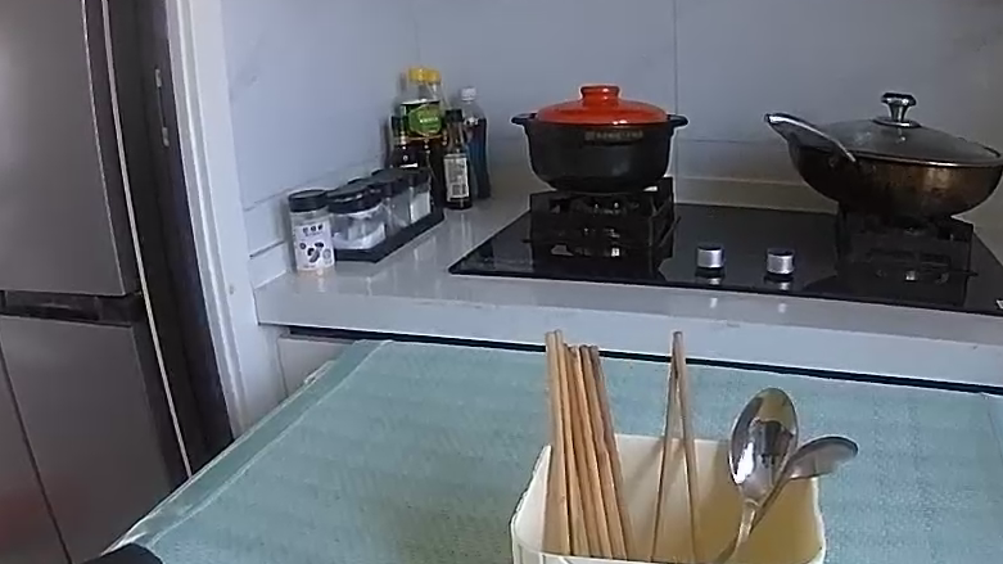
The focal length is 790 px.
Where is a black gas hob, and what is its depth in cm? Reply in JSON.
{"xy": [645, 238], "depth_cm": 106.3}
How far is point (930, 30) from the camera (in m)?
1.101
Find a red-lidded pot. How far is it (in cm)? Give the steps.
Location: (595, 145)
Opposite edges: (528, 139), (671, 139)
Apparent size = 671 - 528 = 143 px
Actual size ≈ 20.0 cm
Distance from the camera = focal length · actual size / apparent size = 790 · 20.0 / 143 = 110.5 cm
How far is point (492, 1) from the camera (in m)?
1.313
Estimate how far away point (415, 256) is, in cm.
110.2
